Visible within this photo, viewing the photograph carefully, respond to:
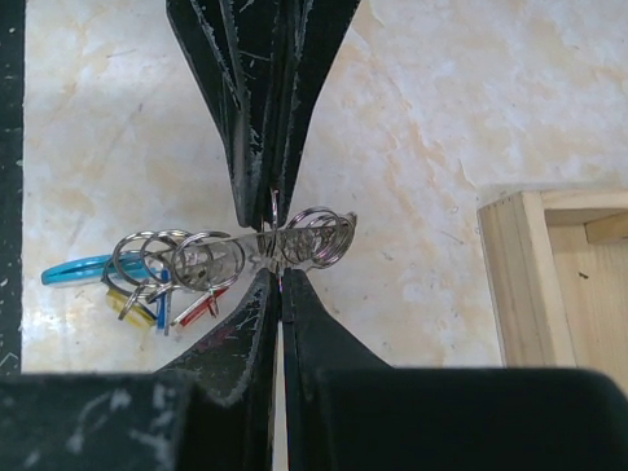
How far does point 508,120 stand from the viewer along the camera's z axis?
415mm

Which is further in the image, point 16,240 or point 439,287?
point 439,287

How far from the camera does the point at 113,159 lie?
0.31m

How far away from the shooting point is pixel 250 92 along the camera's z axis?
0.12 metres

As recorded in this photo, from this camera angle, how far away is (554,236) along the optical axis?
1.300 feet

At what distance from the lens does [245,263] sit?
0.590 ft

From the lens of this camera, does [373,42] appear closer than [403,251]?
No

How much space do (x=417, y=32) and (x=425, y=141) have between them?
96mm

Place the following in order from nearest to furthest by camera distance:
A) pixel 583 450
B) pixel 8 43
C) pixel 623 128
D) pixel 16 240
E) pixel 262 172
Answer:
pixel 583 450 < pixel 262 172 < pixel 16 240 < pixel 8 43 < pixel 623 128

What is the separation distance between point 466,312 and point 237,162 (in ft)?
0.88

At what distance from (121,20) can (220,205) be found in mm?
146

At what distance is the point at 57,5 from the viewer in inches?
12.70

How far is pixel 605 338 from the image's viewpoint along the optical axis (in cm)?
39.1

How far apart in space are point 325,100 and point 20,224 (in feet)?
0.71

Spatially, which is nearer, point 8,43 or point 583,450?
point 583,450

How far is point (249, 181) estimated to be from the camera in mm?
142

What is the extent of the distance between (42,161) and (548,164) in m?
0.38

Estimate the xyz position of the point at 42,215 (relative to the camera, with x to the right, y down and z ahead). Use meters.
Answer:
(-0.161, -0.012, 0.294)

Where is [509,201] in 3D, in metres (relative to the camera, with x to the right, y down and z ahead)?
(0.134, -0.024, 0.350)

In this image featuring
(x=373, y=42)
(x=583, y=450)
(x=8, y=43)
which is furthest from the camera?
(x=373, y=42)

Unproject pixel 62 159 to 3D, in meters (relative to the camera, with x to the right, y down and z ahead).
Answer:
(-0.154, -0.047, 0.304)

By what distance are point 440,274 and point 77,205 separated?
0.25m

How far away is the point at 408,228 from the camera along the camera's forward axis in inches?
14.38
